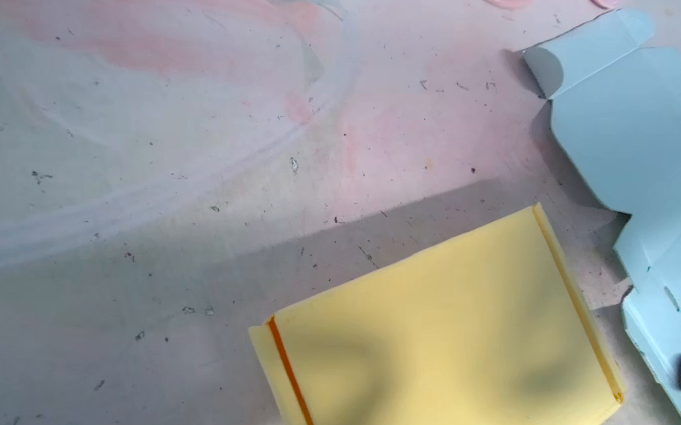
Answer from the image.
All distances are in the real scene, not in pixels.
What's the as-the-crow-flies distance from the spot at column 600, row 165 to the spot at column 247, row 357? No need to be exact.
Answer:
About 0.28 m
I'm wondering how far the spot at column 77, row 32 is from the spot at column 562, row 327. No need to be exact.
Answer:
About 0.28 m
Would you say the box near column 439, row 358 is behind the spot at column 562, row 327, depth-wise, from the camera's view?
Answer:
No
